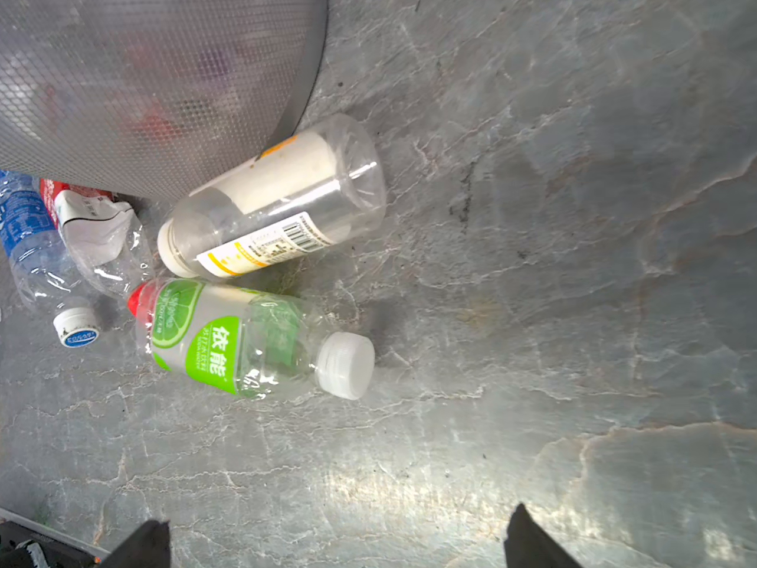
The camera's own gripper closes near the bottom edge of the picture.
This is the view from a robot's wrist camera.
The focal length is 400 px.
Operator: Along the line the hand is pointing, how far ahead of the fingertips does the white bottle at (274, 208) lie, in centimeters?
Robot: 15.0 cm.
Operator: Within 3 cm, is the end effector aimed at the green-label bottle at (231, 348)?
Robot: No.
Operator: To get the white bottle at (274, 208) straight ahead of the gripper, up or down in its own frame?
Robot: Up.
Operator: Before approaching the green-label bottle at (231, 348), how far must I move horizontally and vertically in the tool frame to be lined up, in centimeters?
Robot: 5.7 cm left and 2.8 cm down.
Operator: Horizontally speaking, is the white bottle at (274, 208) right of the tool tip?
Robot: No.
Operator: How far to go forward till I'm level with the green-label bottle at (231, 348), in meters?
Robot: 0.130 m.
